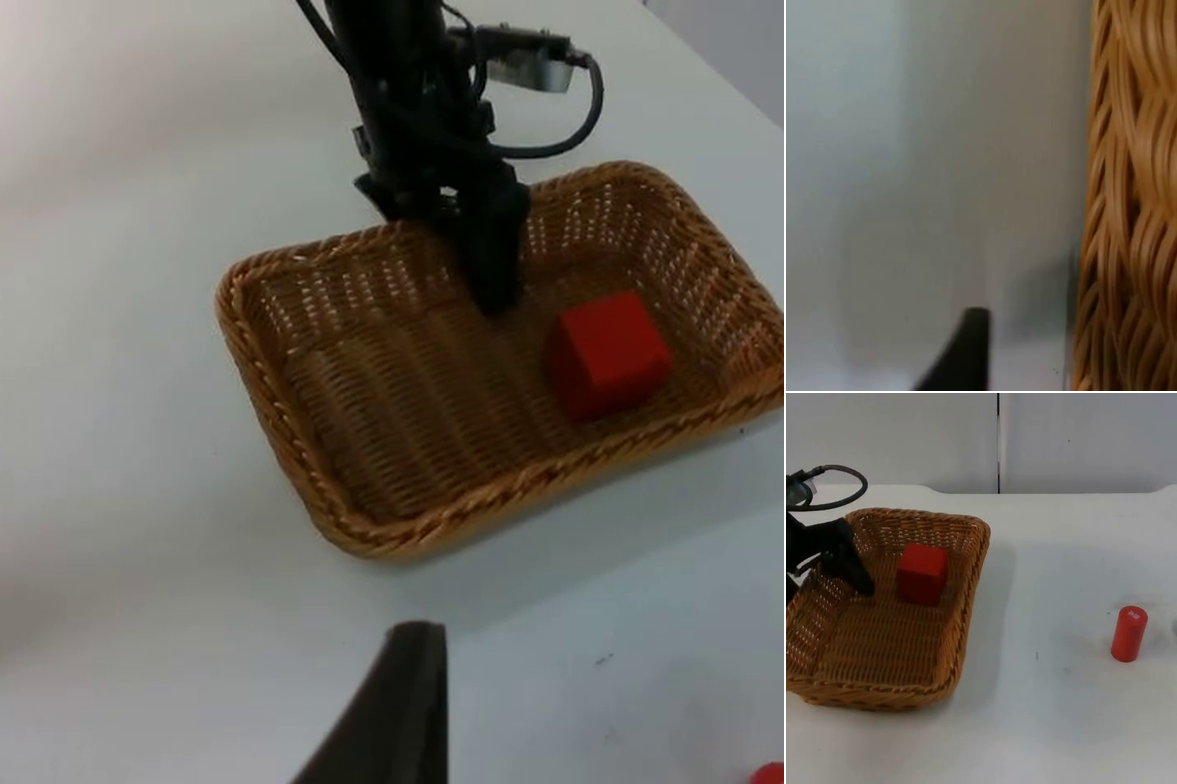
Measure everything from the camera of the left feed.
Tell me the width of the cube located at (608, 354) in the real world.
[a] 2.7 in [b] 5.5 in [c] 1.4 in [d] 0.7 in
[a] 2.7 in
